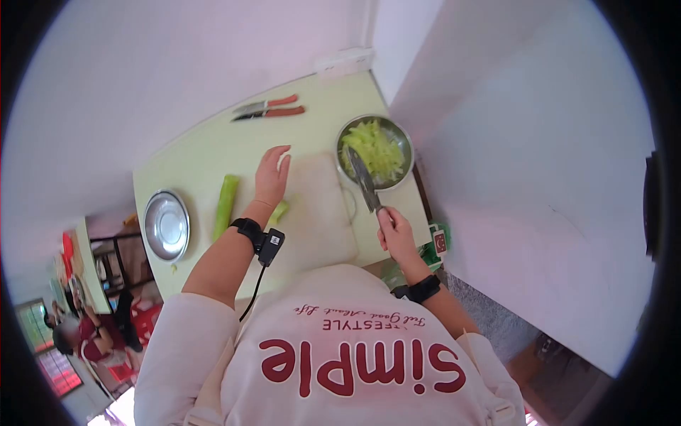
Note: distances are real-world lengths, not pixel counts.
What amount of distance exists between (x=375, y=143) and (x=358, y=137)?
0.148 feet

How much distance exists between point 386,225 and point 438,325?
0.22 m

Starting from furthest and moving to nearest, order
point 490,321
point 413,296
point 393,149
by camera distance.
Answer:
point 490,321 → point 393,149 → point 413,296

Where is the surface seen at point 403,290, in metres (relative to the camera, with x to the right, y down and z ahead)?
(0.136, 0.154, 0.361)

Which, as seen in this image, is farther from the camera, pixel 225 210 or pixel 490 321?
pixel 490 321

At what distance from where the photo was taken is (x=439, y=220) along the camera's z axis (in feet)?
3.35

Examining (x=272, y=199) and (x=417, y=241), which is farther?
(x=417, y=241)

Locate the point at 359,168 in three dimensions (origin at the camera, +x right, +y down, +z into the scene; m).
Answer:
(0.064, -0.079, 0.455)

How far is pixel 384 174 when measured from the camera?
1.859 ft

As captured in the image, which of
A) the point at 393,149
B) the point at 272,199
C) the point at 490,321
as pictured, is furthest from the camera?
the point at 490,321

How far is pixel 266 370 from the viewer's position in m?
0.14

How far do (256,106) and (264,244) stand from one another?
43.9 cm

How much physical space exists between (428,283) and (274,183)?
1.152 feet

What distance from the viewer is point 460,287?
106.6cm

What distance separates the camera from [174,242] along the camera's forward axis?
59.5 cm

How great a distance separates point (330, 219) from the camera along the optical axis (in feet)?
1.82

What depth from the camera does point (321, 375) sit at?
0.493ft

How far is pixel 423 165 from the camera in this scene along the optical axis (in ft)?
3.47

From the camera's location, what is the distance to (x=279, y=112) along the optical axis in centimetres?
58.5

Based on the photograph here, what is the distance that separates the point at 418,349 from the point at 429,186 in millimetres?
997

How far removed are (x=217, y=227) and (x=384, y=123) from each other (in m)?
0.55

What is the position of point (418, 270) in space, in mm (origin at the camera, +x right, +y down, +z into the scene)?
(167, 119, 367)
